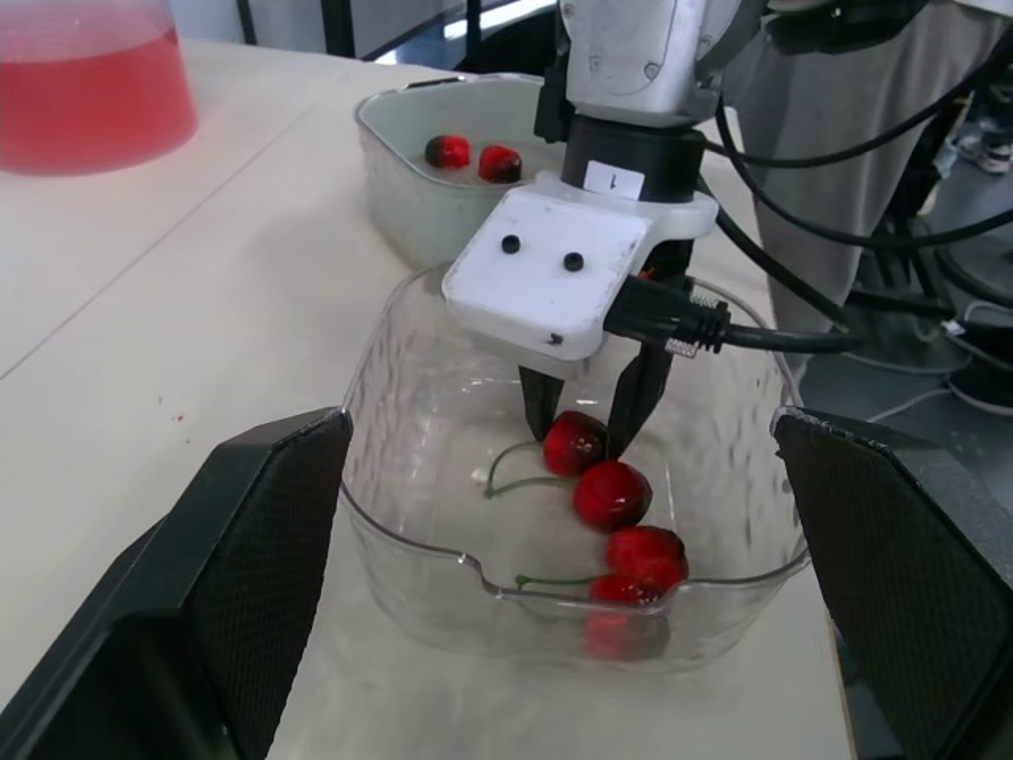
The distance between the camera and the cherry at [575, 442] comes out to 27.1 cm.
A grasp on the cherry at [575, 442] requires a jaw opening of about 2.6 cm.
